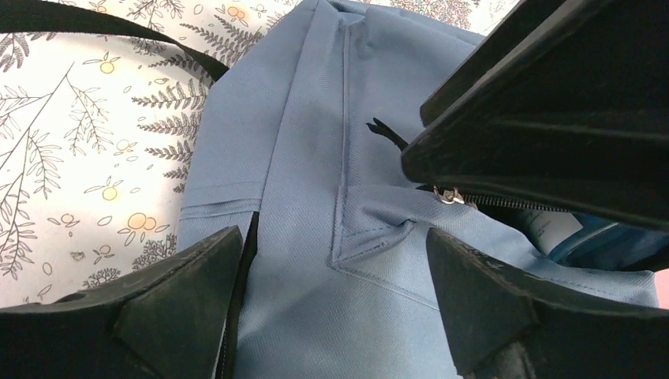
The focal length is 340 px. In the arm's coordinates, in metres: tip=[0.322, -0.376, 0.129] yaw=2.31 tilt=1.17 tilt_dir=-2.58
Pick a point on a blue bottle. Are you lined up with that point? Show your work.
Blue bottle: at (586, 241)
Spot straight below the gripper: (330, 236)
Gap right in the image ≈ 0.159 m
Gap up in the image ≈ 0.004 m
Image right, in the arm's axes = (cos(yaw), sin(yaw)) = (cos(2.31), sin(2.31)) = (-0.674, 0.739)
Image up, in the arm's axes = (-sin(yaw), cos(yaw)) = (-0.739, -0.674)
Move = gap right · image right + gap up · image up = 0.159 · (-0.674, 0.739) + 0.004 · (-0.739, -0.674) = (-0.110, 0.115) m
Target = tip + move = (0.322, -0.376) + (-0.110, 0.115) = (0.212, -0.261) m
Length of the move = √((-0.110)² + 0.115²) = 0.159 m
Lined up (within 0.02 m)? 0.159 ≥ 0.02, so no
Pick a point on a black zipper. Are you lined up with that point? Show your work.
Black zipper: at (229, 343)
Spot straight below the gripper: (330, 236)
Gap right in the image ≈ -0.038 m
Gap up in the image ≈ -0.045 m
Image right, in the arm's axes = (cos(yaw), sin(yaw)) = (cos(2.31), sin(2.31)) = (-0.674, 0.739)
Image up, in the arm's axes = (-sin(yaw), cos(yaw)) = (-0.739, -0.674)
Move = gap right · image right + gap up · image up = -0.038 · (-0.674, 0.739) + (-0.045) · (-0.739, -0.674) = (0.059, 0.002) m
Target = tip + move = (0.322, -0.376) + (0.059, 0.002) = (0.381, -0.374) m
Length of the move = √(0.059² + 0.002²) = 0.059 m
Lined up (within 0.02 m)? 0.059 ≥ 0.02, so no
